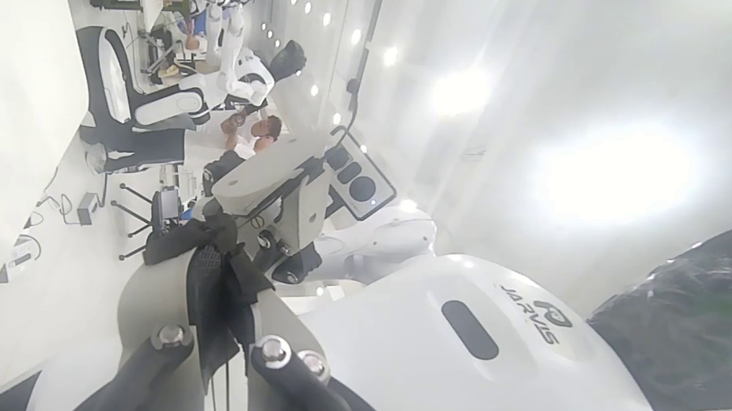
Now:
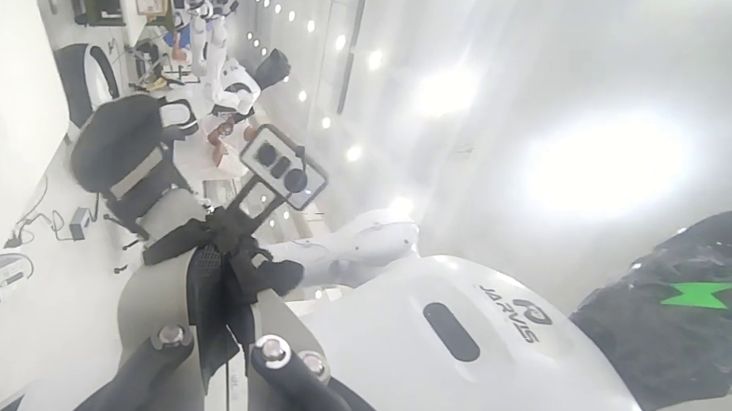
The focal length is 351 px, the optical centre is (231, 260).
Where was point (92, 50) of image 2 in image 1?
[107, 33]
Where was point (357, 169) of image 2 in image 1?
hidden
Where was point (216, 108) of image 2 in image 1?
[229, 98]
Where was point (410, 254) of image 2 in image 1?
[426, 252]
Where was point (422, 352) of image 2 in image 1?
[439, 348]
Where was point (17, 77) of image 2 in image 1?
[41, 55]
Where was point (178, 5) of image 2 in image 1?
out of view
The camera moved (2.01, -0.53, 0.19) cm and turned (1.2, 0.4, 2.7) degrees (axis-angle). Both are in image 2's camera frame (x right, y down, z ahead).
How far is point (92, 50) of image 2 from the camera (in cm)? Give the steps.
In image 1: (107, 33)
Lens distortion: small
Without the rotation = (107, 33) rotated by (-1.2, -0.4, -2.7) degrees = (96, 49)
Shift in x = 96 - 92 = 4 px, too small to triangulate
Depth ≈ 224.8 cm
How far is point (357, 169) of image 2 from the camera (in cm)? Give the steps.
In image 1: hidden, so can't triangulate
Depth ≈ 535.3 cm
